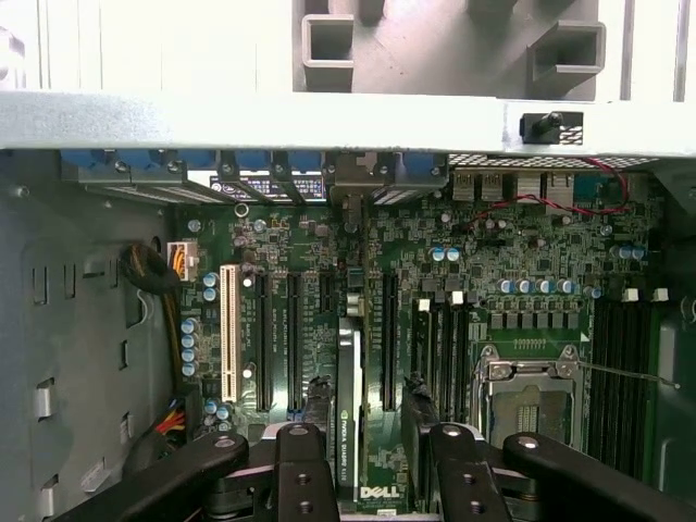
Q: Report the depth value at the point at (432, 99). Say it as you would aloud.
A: thirteen centimetres
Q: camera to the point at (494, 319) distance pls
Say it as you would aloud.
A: twenty-eight centimetres
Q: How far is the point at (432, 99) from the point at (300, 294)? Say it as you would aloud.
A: seventeen centimetres
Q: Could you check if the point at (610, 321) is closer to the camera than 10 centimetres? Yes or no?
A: no
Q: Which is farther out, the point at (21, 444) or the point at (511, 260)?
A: the point at (511, 260)
